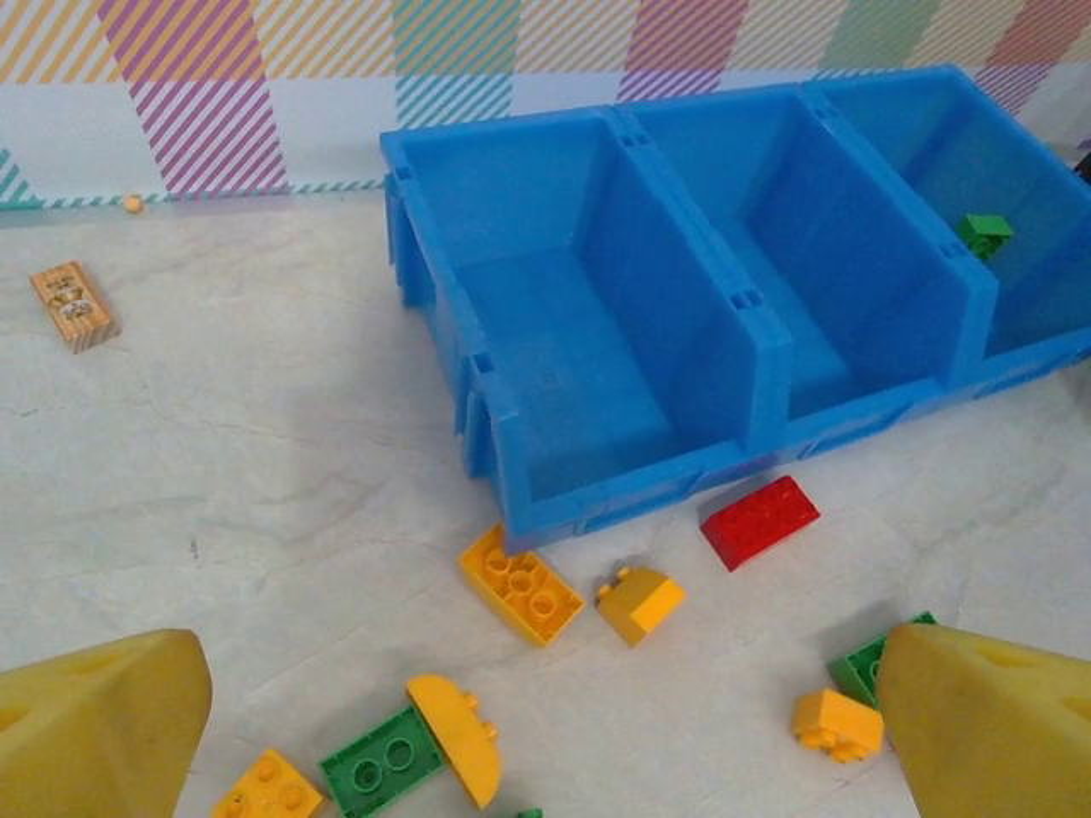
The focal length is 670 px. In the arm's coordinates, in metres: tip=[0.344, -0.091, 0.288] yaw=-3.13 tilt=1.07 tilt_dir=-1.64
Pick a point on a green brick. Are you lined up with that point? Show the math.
Green brick: pixel (369, 774)
Spot straight below the gripper: (455, 812)
Offset right in the image ≈ -0.041 m
Offset up in the image ≈ 0.013 m
Image right, in the arm's axes = (cos(yaw), sin(yaw)) = (cos(-3.13), sin(-3.13)) = (-1.000, -0.012)
Image up, in the arm's axes = (-sin(yaw), cos(yaw)) = (0.012, -1.000)
Move = offset right × image right + offset up × image up = -0.041 × (-1.000, -0.012) + 0.013 × (0.012, -1.000) = (0.041, -0.013) m
Target = tip + move = (0.344, -0.091) + (0.041, -0.013) = (0.385, -0.104) m
Length of the move = √(0.041² + (-0.013)²) = 0.043 m
Lined up (within 0.02 m)? 0.043 ≥ 0.02, so no
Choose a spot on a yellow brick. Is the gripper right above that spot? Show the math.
Yellow brick: pixel (831, 723)
Spot straight below the gripper: (455, 812)
Offset right in the image ≈ 0.178 m
Offset up in the image ≈ 0.036 m
Image right, in the arm's axes = (cos(yaw), sin(yaw)) = (cos(-3.13), sin(-3.13)) = (-1.000, -0.012)
Image up, in the arm's axes = (-sin(yaw), cos(yaw)) = (0.012, -1.000)
Move = offset right × image right + offset up × image up = 0.178 × (-1.000, -0.012) + 0.036 × (0.012, -1.000) = (-0.178, -0.038) m
Target = tip + move = (0.344, -0.091) + (-0.178, -0.038) = (0.166, -0.129) m
Length of the move = √((-0.178)² + (-0.038)²) = 0.182 m
Lined up (within 0.02 m)? 0.182 ≥ 0.02, so no
